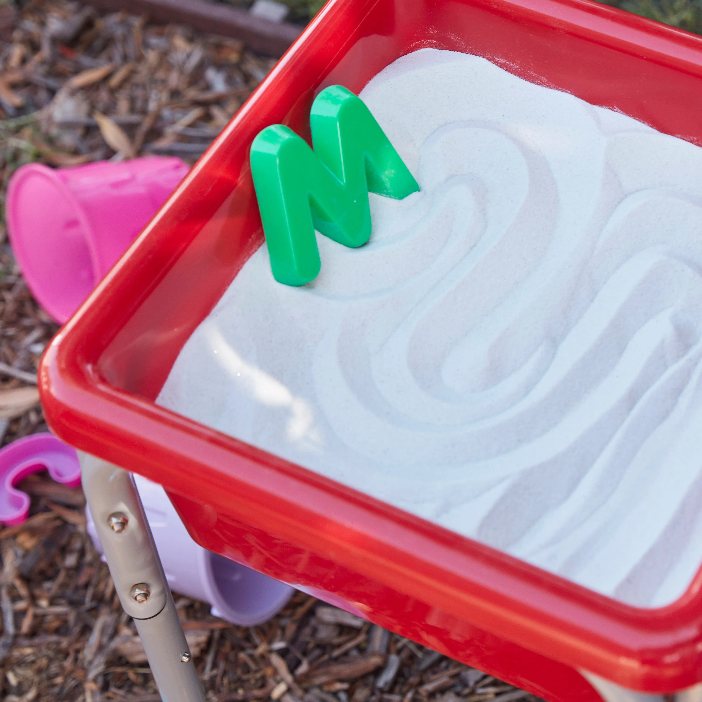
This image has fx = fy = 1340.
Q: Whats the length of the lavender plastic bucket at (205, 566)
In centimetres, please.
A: Roughly 16 centimetres.
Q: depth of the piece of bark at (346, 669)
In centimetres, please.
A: Roughly 102 centimetres.
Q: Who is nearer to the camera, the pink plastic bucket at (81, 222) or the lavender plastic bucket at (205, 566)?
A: The lavender plastic bucket.
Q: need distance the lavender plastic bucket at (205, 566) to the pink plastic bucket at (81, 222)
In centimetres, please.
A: Roughly 35 centimetres.
